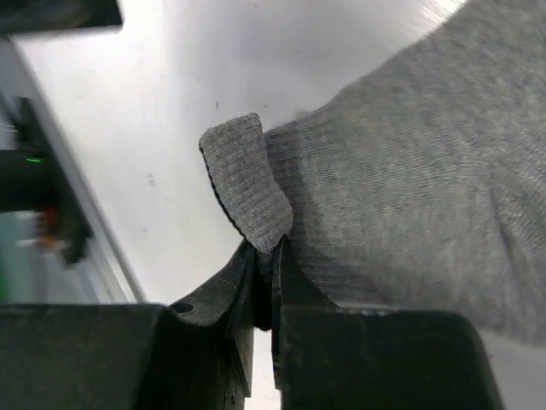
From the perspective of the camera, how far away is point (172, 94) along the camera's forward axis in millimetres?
201

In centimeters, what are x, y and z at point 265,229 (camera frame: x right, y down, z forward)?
(-0.6, 1.0, 13.0)

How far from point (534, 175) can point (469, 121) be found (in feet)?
0.078

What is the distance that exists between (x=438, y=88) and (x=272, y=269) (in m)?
0.080

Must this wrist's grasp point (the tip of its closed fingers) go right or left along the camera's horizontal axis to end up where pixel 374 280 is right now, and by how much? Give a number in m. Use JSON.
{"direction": "right", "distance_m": 0.043}

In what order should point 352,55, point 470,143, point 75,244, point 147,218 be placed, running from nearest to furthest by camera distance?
point 470,143, point 352,55, point 147,218, point 75,244

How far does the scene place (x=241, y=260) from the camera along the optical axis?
0.367ft

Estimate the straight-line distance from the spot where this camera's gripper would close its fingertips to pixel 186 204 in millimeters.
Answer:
79

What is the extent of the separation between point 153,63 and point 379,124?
0.157 metres

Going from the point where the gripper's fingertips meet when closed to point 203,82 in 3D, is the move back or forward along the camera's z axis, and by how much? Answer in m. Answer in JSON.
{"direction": "forward", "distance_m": 0.032}

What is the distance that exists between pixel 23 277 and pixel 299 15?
0.555 metres

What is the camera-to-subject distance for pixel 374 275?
0.131 meters

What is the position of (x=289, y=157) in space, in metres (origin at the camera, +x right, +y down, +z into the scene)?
(0.004, -0.020, 0.149)

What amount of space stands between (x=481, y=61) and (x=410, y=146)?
0.105ft

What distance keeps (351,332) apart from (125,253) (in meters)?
0.272

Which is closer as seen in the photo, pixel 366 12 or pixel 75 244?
pixel 366 12

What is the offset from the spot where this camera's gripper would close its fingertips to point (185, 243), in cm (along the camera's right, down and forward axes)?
(-5.4, 0.7, 6.3)

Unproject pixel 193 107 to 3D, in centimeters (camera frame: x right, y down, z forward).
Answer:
(-4.9, -5.5, 19.0)

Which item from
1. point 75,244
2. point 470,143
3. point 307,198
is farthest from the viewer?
point 75,244

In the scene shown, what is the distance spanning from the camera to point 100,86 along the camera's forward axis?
26.0cm

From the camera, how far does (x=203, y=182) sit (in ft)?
0.632

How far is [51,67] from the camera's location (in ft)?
1.054

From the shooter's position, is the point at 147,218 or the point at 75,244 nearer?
the point at 147,218

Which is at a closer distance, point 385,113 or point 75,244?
point 385,113

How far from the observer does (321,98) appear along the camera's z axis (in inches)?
5.37

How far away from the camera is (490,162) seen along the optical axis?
101 millimetres

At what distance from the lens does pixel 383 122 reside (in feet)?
0.397
